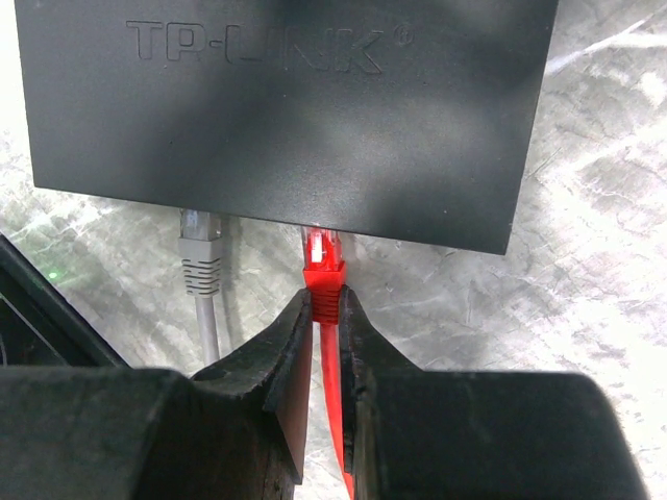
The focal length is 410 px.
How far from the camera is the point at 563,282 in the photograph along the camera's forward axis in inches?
5.29

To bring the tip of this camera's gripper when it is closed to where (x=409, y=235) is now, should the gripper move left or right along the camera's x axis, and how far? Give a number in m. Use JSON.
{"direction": "right", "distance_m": 0.025}

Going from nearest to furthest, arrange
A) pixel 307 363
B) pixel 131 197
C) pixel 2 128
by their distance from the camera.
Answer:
1. pixel 307 363
2. pixel 131 197
3. pixel 2 128

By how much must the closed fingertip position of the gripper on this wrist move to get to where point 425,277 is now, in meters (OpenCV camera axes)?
(0.035, -0.008, -0.005)

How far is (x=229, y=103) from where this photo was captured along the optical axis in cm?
11.8

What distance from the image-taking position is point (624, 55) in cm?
11.5

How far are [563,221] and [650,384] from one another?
6.4 centimetres

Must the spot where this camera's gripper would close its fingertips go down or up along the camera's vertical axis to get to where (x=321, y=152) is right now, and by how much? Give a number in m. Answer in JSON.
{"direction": "up", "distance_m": 0.045}

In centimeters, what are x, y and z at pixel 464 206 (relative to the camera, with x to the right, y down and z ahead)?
(3.3, -1.1, 11.1)

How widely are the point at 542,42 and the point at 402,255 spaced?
0.247ft

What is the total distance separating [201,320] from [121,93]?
0.084 m

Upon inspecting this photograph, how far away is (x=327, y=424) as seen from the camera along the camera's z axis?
0.048 metres

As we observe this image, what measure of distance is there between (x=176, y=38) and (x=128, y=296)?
111 millimetres

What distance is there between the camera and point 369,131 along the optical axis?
11.2 centimetres

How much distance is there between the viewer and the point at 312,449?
0.096m

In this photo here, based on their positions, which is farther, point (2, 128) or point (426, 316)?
point (2, 128)

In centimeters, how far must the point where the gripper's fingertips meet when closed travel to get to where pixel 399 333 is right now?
3.0

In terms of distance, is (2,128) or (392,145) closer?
(392,145)

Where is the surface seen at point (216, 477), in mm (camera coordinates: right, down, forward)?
(-13, 24, 42)

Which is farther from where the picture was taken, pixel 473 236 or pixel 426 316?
pixel 426 316

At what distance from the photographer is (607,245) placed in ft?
0.422

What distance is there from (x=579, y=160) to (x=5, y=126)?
0.724ft

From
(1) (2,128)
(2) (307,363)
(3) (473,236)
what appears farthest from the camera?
(1) (2,128)

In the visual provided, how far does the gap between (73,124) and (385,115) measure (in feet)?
0.329

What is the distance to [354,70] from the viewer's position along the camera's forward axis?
0.109 m

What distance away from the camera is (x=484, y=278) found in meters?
0.140

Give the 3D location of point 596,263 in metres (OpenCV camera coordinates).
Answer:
(0.082, 0.005, 0.130)
